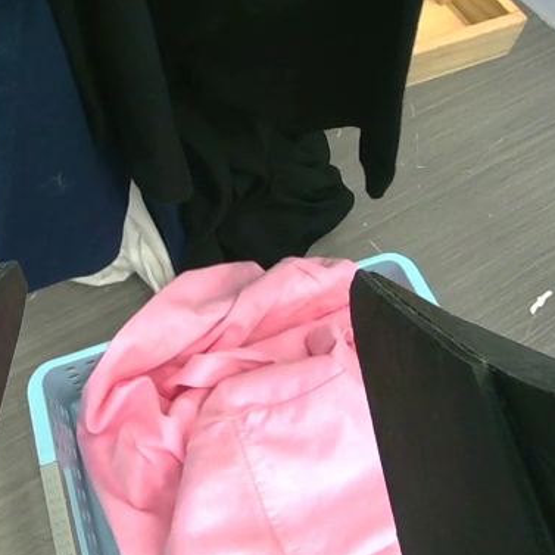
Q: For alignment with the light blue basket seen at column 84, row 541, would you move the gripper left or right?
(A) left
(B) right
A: A
